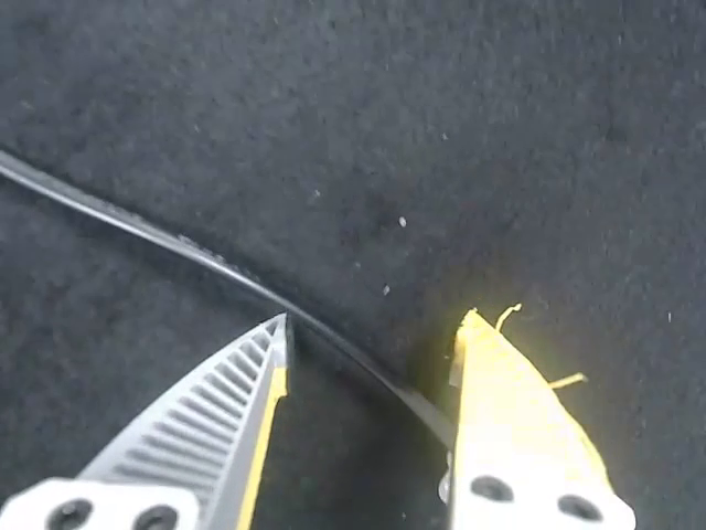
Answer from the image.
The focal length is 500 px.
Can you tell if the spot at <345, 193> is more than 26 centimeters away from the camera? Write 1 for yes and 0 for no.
0
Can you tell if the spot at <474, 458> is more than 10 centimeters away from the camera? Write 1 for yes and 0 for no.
0
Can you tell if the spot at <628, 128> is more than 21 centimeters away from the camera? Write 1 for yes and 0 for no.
0
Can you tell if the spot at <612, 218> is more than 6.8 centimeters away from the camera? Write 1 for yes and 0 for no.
1
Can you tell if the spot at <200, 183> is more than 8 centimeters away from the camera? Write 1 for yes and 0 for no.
1
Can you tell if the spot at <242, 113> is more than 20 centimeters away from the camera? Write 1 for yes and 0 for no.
0
